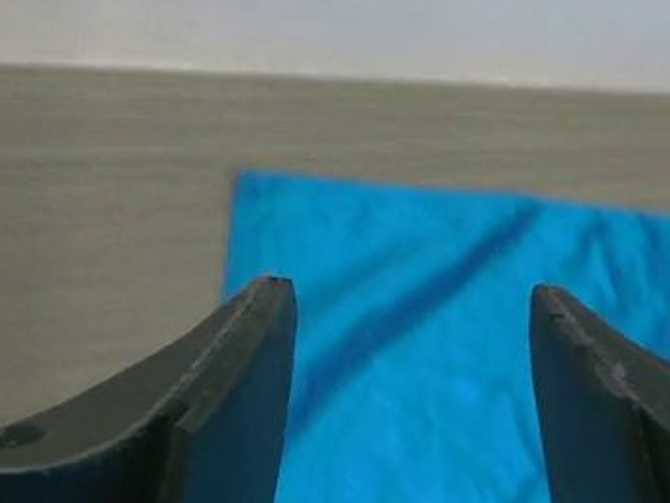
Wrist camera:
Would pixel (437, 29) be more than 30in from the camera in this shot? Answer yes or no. no
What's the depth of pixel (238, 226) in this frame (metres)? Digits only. 0.35
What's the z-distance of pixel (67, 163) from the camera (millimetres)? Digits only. 340
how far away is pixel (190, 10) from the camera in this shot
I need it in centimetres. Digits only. 32
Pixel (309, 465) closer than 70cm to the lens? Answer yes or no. yes
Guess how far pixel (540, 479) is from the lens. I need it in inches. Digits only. 14
